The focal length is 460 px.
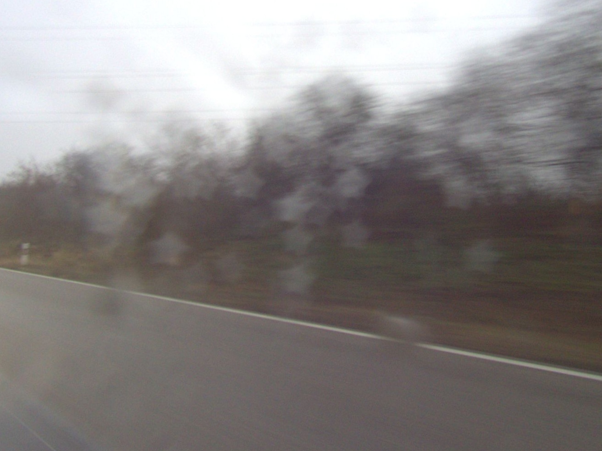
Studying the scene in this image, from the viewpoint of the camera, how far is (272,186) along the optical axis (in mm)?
14881

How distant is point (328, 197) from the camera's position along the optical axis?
1324 centimetres

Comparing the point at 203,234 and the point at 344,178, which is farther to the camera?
the point at 203,234

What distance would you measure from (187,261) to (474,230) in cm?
966

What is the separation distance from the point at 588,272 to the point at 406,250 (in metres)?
3.53

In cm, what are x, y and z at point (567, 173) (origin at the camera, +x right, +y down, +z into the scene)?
(574, -109, 956)

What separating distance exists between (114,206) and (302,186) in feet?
40.8

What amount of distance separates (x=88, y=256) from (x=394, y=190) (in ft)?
50.4

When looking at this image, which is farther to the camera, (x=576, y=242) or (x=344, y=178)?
(x=344, y=178)

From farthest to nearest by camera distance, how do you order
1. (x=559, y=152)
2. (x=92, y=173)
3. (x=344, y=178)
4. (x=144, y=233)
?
(x=92, y=173)
(x=144, y=233)
(x=344, y=178)
(x=559, y=152)

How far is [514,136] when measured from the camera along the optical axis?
31.7 feet

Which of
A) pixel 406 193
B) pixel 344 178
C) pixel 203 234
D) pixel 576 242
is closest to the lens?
pixel 576 242

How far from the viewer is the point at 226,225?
1677 cm

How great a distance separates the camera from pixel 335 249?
1196 centimetres

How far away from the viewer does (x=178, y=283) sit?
1346 cm

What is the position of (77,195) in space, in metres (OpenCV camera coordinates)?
(-12.57, -1.67, 26.41)

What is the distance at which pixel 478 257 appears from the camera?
29.8 ft

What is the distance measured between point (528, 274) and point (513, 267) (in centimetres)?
32

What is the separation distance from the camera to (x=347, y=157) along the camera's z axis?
13.3m

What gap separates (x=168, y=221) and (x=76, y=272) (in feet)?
12.7

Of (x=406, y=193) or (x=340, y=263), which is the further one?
(x=406, y=193)

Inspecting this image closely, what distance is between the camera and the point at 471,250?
30.2 feet

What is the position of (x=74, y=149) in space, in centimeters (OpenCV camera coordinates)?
(-1321, -431, 2737)
